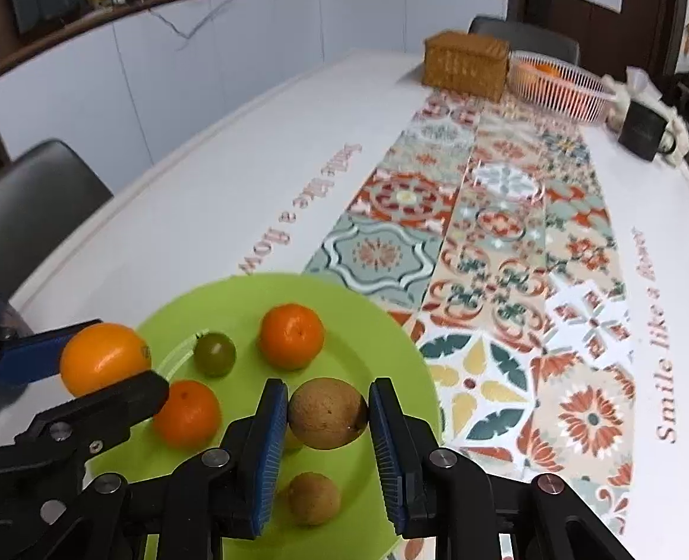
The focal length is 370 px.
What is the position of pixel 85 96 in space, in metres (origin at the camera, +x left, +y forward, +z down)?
(0.642, 0.663, -0.471)

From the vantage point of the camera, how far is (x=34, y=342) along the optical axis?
0.10m

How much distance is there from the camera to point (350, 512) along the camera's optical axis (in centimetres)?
16.3

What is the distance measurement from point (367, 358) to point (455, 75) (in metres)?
0.60

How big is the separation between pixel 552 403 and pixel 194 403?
228mm

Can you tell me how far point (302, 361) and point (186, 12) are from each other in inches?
45.15

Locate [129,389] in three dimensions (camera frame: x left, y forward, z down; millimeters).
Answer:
(72, 104, 37)

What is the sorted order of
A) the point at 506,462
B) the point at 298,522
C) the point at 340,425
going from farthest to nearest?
1. the point at 506,462
2. the point at 298,522
3. the point at 340,425

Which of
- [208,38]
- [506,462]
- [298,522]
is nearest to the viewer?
[298,522]

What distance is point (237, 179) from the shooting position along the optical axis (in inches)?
15.84

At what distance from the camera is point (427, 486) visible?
69 millimetres

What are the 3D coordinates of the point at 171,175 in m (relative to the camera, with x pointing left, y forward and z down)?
(0.222, 0.424, -0.137)

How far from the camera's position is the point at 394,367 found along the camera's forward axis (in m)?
0.22

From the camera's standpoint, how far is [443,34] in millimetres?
655

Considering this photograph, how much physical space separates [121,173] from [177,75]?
349mm

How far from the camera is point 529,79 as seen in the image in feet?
1.91

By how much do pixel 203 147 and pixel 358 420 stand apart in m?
0.48

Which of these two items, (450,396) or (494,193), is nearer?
(450,396)

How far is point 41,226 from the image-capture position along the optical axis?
1.128 feet

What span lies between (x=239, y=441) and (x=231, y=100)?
52.48 inches

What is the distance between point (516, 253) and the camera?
1.020 ft

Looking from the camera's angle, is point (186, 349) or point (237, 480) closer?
point (237, 480)

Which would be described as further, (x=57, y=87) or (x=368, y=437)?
(x=57, y=87)
